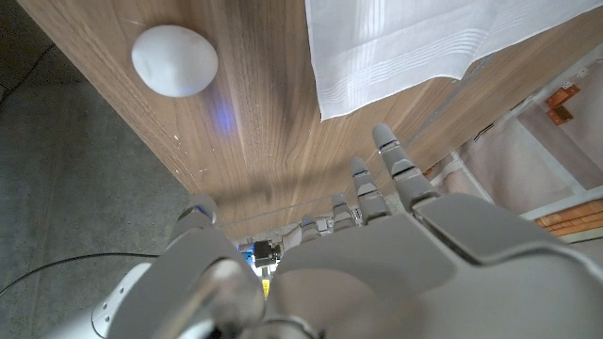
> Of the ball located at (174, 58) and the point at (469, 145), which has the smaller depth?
the ball located at (174, 58)
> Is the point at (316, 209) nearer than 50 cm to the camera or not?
nope
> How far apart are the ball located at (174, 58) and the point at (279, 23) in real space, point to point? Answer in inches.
3.5 in
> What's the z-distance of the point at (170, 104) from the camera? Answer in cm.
21.4 cm
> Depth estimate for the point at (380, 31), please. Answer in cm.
21.0 cm
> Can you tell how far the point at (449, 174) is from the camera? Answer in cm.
71.0 cm
